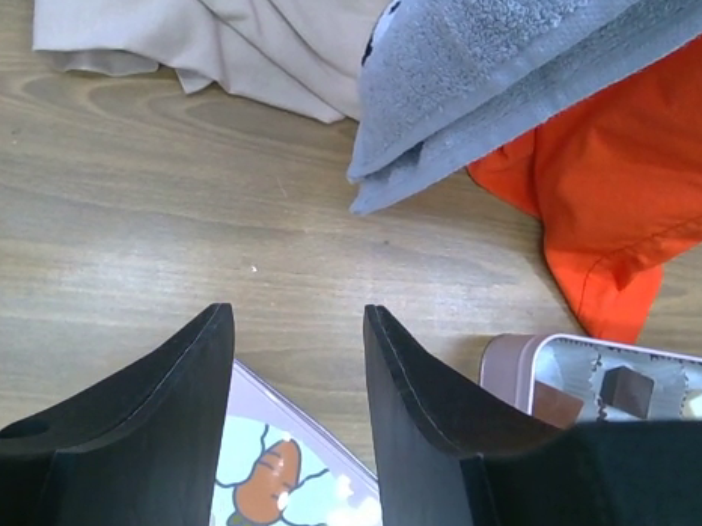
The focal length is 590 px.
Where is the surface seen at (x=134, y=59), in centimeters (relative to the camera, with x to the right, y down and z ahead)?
(-12.7, -12.0, 33.7)

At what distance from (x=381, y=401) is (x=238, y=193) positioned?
268 mm

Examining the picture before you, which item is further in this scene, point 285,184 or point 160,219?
point 285,184

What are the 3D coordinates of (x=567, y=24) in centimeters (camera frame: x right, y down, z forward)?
(4.7, -5.2, 12.8)

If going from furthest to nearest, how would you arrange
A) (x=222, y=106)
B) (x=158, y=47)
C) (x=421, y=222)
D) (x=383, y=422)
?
(x=421, y=222) → (x=222, y=106) → (x=158, y=47) → (x=383, y=422)

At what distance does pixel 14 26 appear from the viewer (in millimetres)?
328

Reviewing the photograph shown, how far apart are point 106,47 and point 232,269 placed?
5.53 inches

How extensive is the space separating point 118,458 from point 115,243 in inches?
11.40

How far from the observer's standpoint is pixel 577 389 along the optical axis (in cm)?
36.9

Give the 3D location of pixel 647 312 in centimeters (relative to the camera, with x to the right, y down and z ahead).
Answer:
(20.1, 3.4, 41.0)

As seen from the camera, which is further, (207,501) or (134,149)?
(134,149)

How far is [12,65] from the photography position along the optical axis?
1.068 ft

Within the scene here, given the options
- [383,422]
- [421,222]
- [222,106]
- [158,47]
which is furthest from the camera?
[421,222]

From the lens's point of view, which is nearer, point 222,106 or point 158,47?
point 158,47

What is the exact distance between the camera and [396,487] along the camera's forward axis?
88 mm

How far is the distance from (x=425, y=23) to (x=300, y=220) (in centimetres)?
20.8

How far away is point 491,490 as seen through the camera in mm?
48

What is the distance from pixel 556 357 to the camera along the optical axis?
37.1 cm

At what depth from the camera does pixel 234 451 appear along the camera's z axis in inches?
12.79

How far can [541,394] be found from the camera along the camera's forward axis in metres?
0.362

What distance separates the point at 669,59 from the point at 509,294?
174 millimetres

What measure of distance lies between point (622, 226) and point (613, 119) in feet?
0.217

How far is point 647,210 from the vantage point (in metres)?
0.323
